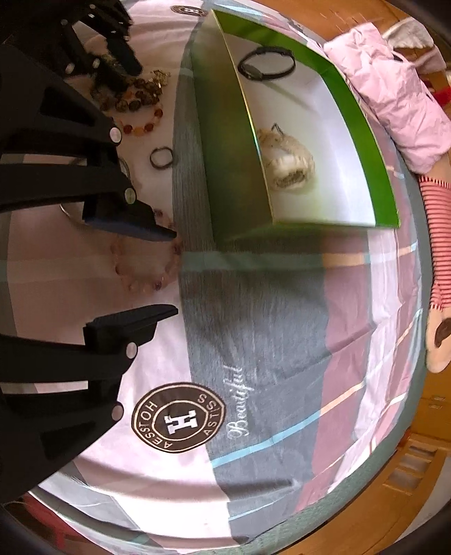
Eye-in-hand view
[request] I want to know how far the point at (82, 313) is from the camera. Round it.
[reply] 5 inches
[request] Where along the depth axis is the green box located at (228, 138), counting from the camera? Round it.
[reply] 5 inches
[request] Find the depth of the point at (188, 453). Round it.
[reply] 6 inches
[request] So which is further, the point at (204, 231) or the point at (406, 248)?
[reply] the point at (406, 248)
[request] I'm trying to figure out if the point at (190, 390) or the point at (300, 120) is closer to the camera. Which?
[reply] the point at (190, 390)
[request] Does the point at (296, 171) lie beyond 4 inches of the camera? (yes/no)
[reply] yes
